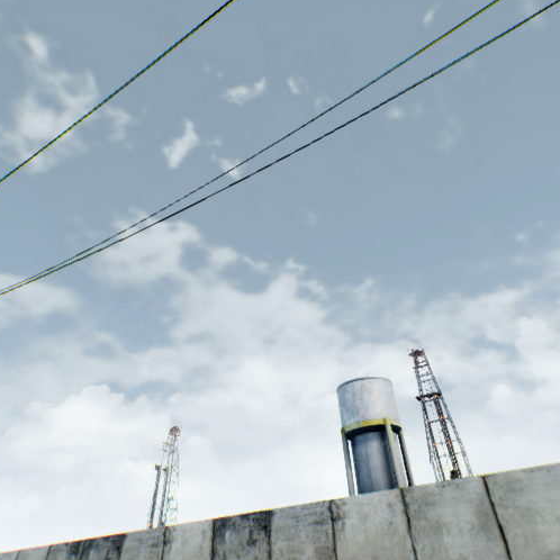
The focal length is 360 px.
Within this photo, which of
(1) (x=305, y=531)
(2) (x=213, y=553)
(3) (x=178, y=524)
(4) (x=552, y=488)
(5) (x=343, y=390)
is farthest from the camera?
(5) (x=343, y=390)

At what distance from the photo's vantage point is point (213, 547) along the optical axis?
21.7ft

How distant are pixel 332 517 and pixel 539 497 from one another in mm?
3013

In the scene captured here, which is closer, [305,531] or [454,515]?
[454,515]

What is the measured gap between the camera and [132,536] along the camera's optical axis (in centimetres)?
774

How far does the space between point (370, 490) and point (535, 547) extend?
20.1m

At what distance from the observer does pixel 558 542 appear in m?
4.11

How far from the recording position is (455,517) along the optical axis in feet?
15.8

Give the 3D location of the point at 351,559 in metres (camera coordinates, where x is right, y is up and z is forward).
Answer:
(1.11, -4.26, 5.28)

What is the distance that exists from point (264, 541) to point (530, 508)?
4.17m

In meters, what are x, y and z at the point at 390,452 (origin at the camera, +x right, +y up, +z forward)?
(7.11, -11.20, 21.98)

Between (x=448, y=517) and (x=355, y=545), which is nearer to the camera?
(x=448, y=517)

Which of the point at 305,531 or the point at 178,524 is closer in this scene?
the point at 305,531

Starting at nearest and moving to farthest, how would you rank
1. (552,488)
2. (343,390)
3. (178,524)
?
(552,488) < (178,524) < (343,390)

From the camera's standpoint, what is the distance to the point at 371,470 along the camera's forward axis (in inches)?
867

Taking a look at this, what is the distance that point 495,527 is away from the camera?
178 inches

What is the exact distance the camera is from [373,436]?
23.0 m

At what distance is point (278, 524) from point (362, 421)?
18977 millimetres

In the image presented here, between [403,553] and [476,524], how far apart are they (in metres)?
1.11

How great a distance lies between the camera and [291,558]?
5762 mm

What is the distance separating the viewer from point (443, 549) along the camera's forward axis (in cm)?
471

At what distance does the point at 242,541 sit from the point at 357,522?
2.20 m

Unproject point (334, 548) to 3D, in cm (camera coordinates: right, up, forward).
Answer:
(89, -423, 548)
